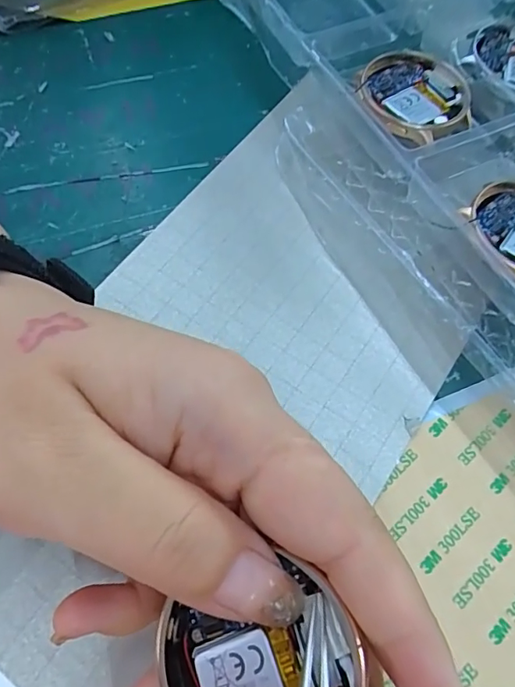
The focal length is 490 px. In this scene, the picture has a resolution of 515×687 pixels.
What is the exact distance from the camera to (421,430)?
17.1cm

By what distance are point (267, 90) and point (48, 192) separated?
0.114 metres

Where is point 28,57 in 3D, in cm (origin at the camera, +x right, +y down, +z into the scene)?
(-11.9, -14.9, 25.6)

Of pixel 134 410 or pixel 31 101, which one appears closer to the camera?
pixel 134 410

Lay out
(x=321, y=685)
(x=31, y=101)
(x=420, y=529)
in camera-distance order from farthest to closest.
1. (x=31, y=101)
2. (x=420, y=529)
3. (x=321, y=685)

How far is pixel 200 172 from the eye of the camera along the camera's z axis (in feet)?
0.734

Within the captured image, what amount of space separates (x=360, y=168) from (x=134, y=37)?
151 millimetres

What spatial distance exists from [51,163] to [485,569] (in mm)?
236

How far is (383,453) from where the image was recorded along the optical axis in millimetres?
168

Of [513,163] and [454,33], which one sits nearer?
[513,163]

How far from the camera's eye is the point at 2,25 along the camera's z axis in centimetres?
25.7

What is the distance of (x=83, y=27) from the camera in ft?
0.871

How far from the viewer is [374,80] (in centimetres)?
20.5

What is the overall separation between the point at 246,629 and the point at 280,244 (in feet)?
0.472

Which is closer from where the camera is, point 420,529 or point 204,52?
point 420,529

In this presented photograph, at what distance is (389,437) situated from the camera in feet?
0.558

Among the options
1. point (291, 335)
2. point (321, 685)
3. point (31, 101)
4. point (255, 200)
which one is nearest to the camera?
point (321, 685)

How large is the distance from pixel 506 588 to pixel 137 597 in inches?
4.41

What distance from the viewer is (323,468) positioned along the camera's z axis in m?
0.097

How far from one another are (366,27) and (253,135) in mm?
66

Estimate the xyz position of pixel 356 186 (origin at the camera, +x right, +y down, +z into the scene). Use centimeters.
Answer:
(4.3, -6.8, 21.2)

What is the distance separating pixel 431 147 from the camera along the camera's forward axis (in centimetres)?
19.3

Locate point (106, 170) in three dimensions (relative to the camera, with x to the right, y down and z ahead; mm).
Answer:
(-68, -78, 223)
